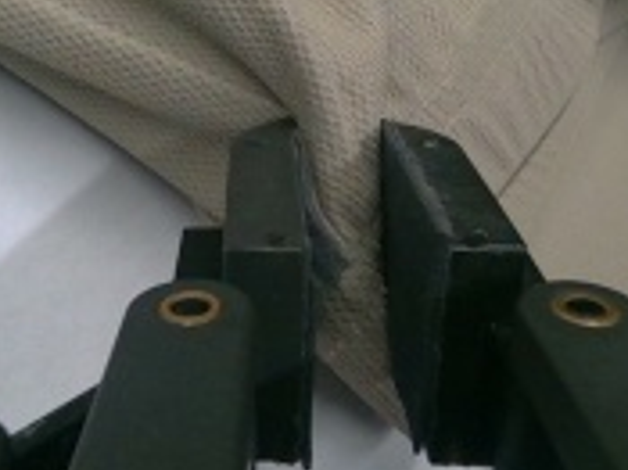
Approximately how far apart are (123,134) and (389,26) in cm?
4.7

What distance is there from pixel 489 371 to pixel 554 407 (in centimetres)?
1.6

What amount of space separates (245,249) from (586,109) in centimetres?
11.2

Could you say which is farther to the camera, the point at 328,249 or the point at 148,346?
the point at 328,249

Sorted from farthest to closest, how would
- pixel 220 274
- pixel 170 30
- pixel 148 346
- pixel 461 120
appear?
pixel 461 120, pixel 170 30, pixel 220 274, pixel 148 346

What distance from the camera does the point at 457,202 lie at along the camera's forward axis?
84 millimetres

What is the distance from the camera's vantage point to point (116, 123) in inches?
4.21

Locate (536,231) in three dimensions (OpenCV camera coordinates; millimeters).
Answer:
(38, -1, 136)

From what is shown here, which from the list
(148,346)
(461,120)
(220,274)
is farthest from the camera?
(461,120)

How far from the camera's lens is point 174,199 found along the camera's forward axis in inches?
4.25

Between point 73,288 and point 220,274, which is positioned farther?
point 73,288

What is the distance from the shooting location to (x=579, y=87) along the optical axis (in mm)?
165

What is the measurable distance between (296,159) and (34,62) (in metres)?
0.04

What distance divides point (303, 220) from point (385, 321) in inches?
0.95

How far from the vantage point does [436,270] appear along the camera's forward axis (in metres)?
0.08

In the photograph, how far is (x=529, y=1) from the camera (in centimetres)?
15.6

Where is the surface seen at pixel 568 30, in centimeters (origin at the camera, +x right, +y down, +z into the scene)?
(5.2, -4.2, 16.1)

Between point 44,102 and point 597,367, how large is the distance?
0.08 meters

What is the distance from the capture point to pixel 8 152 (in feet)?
0.38

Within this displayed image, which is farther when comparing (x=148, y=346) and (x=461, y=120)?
(x=461, y=120)

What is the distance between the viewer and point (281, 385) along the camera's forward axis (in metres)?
0.08

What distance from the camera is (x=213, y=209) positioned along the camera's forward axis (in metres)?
0.11

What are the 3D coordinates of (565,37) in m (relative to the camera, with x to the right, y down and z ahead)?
(0.051, -0.040, 0.159)
